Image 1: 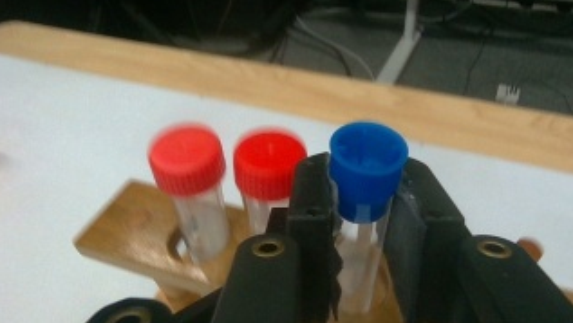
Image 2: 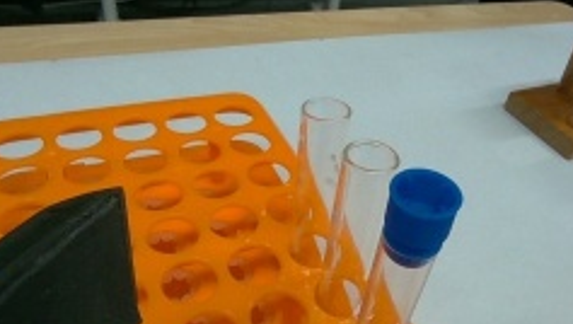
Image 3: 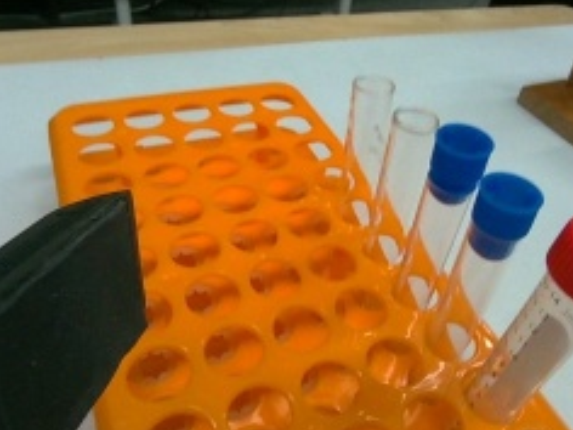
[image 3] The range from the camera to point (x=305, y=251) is 0.199 m.
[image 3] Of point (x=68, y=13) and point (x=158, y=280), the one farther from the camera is point (x=68, y=13).
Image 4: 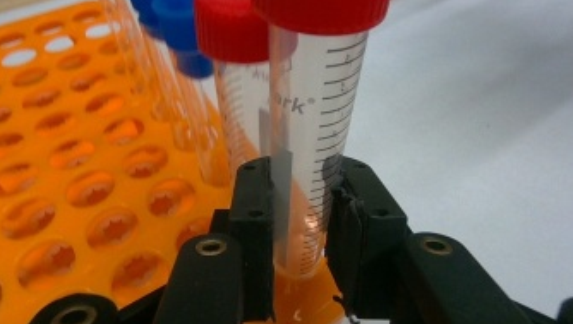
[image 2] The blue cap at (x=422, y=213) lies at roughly 0.111 m from the camera.
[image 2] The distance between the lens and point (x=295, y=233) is 0.190 m.
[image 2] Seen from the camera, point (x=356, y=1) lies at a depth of 2.188 m.
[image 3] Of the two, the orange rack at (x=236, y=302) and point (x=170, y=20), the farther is point (x=170, y=20).
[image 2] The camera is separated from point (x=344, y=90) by 0.379 m.
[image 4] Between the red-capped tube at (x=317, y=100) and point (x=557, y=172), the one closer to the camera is the red-capped tube at (x=317, y=100).
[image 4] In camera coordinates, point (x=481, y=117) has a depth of 0.243 m.
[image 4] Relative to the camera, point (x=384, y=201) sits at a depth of 0.082 m.
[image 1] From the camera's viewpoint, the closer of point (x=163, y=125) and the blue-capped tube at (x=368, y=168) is the blue-capped tube at (x=368, y=168).
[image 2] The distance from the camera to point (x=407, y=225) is 0.113 m.
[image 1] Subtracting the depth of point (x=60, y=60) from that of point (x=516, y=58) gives 0.974 m.
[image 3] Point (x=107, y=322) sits 0.080 m from the camera.
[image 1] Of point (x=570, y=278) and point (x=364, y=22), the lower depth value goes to point (x=570, y=278).
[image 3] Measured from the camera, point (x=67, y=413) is 0.071 m away.
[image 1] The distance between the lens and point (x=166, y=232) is 0.151 m.
